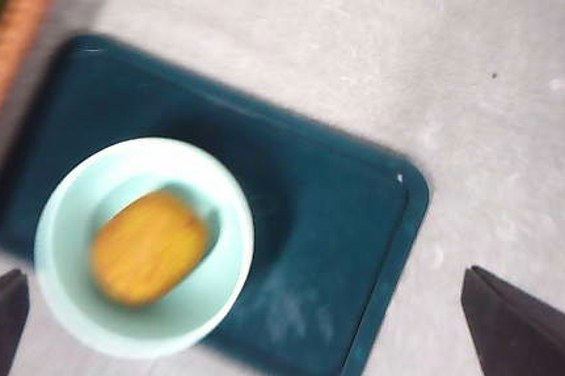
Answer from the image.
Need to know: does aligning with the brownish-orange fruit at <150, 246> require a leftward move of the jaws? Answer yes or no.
yes
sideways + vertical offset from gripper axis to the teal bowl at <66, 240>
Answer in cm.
left by 10.6 cm, down by 10.6 cm
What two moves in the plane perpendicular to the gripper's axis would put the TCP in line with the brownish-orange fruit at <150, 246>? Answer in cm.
left by 5.6 cm, down by 10.9 cm
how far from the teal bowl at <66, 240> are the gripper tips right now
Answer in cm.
approximately 25.0 cm
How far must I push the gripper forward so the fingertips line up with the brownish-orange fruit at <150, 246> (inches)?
approximately 7.7 in
